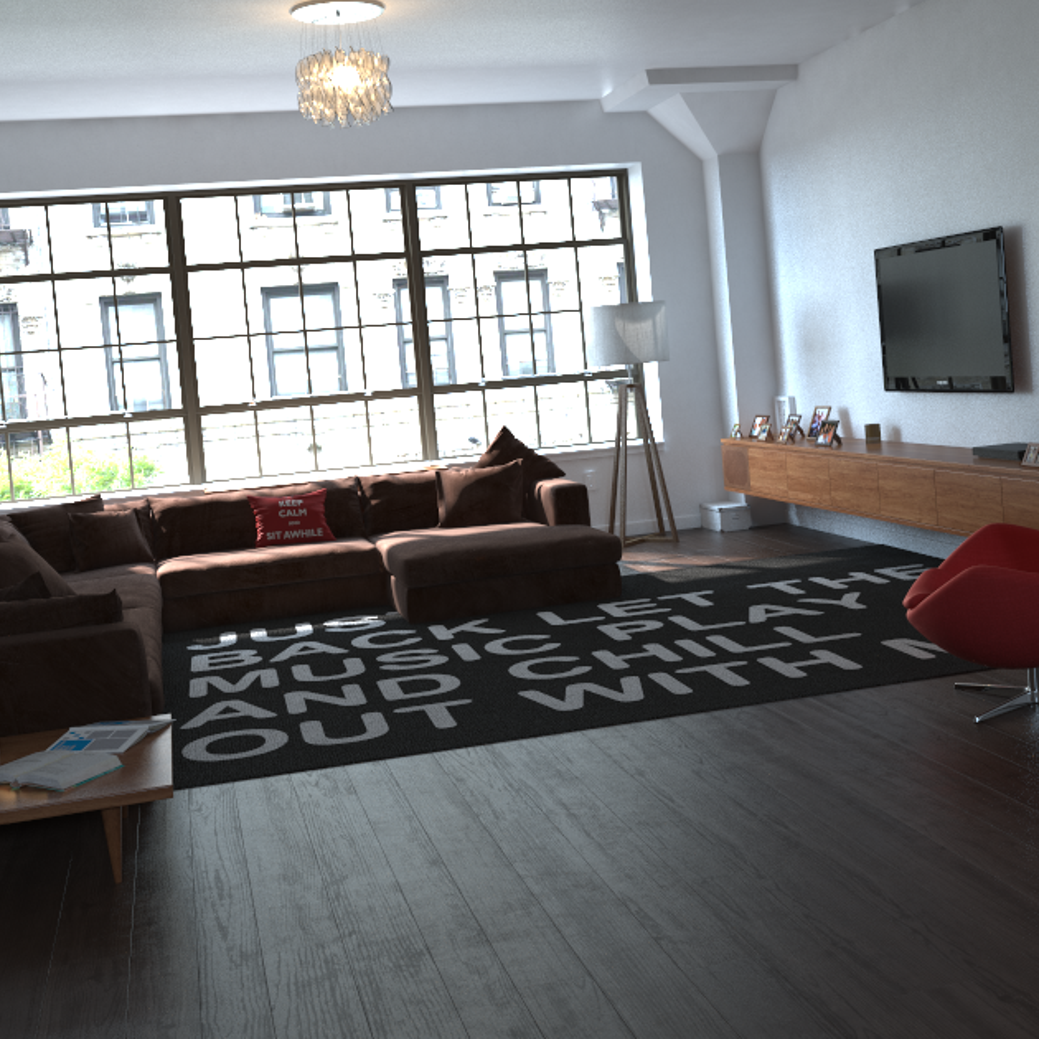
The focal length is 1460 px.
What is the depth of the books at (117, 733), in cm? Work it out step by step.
Endpoints: (51, 744), (165, 728)
Physical span: about 34.5 cm
Apparent span = sqrt((165 - 51)^2 + (744 - 728)^2) = 115 px
Depth = focal length * physical span / apparent span = 1460 * 34.5 / 115 = 438.0 cm
